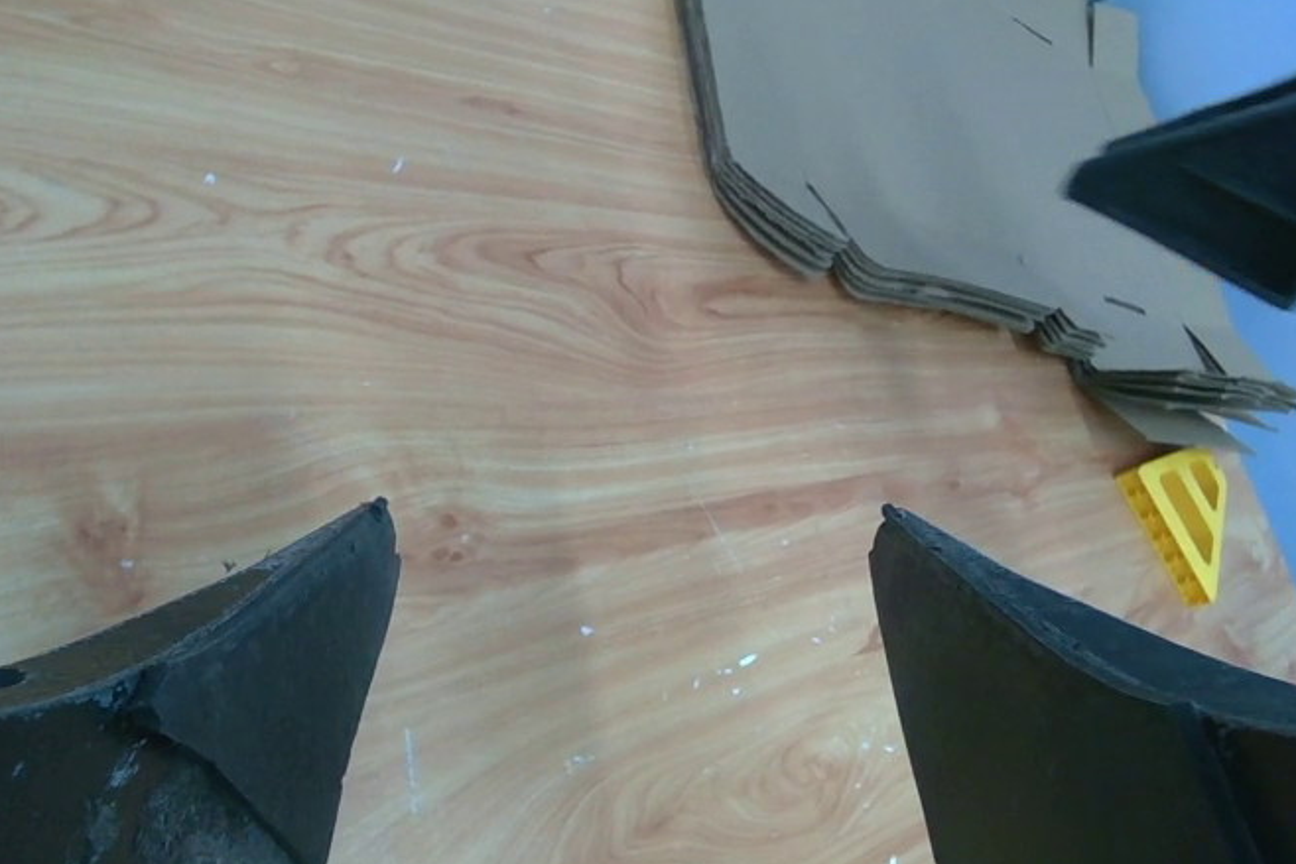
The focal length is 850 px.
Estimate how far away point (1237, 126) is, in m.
0.256
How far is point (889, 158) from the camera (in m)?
0.480
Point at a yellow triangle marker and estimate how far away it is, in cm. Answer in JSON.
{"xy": [1174, 487], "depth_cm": 55.4}
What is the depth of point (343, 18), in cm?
30.8
